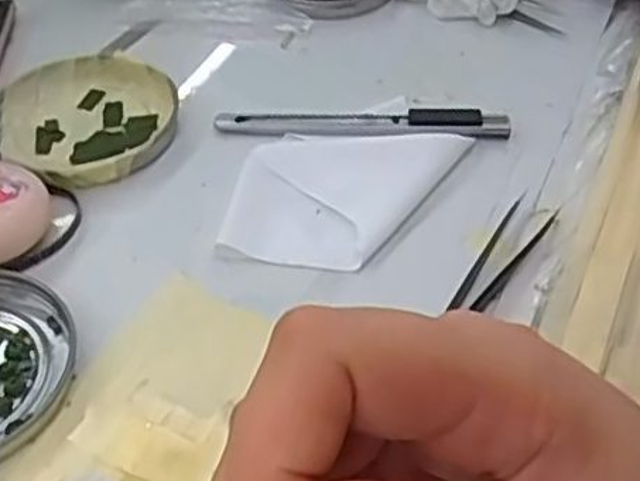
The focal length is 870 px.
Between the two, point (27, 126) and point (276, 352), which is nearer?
point (276, 352)

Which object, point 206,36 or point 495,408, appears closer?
point 495,408

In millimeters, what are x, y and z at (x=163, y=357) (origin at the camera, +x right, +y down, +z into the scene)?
(-52, 39, 297)

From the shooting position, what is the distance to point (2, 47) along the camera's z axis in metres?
0.426

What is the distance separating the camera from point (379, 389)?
142 millimetres

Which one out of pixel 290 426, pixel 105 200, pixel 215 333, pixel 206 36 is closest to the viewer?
pixel 290 426

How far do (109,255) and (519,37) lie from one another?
0.760ft

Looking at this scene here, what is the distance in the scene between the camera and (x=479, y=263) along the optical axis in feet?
1.068

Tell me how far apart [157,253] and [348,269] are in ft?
0.236

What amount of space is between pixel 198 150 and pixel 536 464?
0.251 m

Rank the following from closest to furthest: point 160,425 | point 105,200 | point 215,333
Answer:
point 160,425, point 215,333, point 105,200

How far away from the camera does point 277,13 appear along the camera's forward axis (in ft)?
1.448

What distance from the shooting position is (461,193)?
0.348m

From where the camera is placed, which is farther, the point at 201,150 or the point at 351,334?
the point at 201,150

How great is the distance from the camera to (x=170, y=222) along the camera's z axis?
346 mm

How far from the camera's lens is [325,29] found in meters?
0.436

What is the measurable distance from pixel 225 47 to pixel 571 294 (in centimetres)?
21.5

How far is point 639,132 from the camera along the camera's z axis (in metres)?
0.368

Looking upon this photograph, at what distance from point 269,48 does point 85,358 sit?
0.196 meters

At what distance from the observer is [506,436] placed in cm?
15.0

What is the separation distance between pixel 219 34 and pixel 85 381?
8.30 inches

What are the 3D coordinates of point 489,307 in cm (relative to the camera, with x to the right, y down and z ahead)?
(6.1, 2.4, 31.2)

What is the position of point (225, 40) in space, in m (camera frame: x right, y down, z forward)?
(-0.047, -0.100, 0.440)
